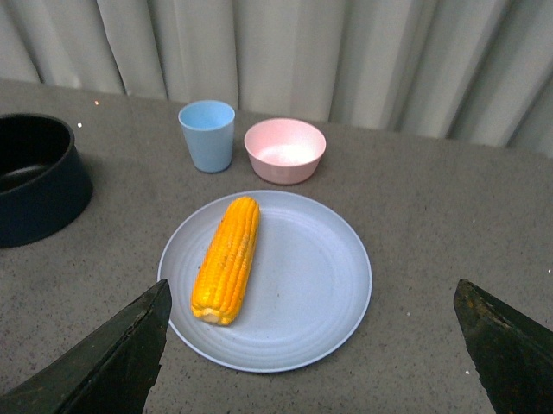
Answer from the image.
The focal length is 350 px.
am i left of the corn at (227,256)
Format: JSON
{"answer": false}
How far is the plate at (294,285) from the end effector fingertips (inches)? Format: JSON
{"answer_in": 11.3}
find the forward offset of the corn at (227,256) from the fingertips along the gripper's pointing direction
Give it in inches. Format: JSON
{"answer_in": 7.9}
